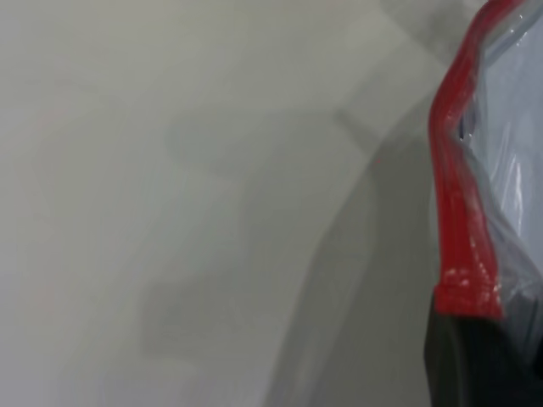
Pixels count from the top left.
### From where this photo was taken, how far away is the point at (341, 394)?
around 18.0 centimeters

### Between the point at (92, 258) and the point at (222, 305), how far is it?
around 5.1 centimeters

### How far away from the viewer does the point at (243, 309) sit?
around 18.9 centimeters

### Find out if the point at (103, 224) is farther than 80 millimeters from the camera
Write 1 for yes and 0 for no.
1

